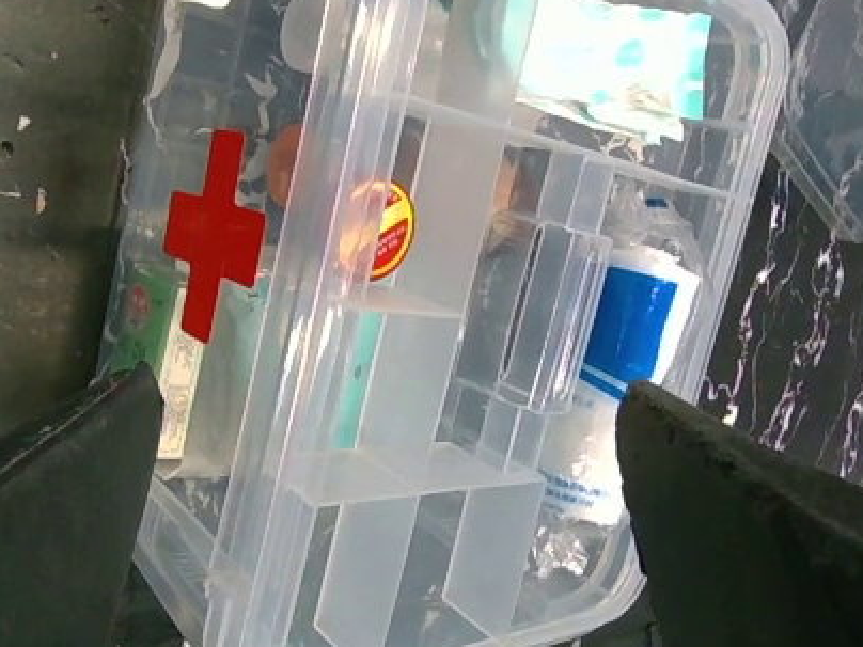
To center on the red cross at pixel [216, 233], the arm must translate left.
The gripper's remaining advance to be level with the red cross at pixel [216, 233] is 7.1cm.
